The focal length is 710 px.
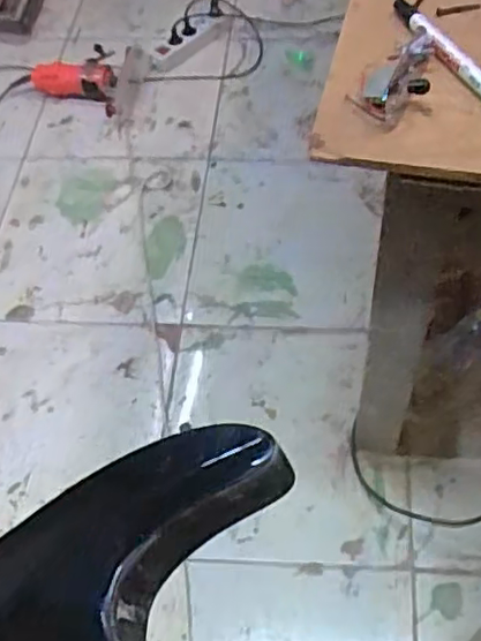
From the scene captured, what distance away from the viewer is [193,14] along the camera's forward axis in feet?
5.171

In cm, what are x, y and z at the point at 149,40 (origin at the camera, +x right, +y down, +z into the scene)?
(-21.0, -64.9, 163.8)

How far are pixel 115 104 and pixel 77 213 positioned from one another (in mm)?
274

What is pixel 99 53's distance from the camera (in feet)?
5.390

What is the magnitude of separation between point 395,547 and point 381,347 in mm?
366

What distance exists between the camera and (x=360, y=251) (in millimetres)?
1330

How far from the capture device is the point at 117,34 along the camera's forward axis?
1582 mm

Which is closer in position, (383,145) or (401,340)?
(383,145)

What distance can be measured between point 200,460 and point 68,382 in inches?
35.50

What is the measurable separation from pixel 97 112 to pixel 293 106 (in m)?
0.424

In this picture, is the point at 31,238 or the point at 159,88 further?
the point at 159,88

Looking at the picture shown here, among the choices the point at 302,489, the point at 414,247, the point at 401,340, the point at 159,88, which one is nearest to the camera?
the point at 414,247

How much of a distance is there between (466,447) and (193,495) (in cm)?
87.9

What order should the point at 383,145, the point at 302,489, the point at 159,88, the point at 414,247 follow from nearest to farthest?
the point at 383,145 < the point at 414,247 < the point at 302,489 < the point at 159,88

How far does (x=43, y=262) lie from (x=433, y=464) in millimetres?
811

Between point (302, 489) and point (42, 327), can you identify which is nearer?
point (302, 489)

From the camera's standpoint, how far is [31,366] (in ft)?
4.134

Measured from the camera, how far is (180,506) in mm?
336

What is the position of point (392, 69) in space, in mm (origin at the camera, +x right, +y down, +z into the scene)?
(118, -195, 533)

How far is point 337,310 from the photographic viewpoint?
4.174 feet

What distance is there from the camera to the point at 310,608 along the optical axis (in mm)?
1028

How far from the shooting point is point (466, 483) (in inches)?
42.57

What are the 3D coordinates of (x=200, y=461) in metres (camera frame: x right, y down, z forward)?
(-0.019, 0.067, 0.347)
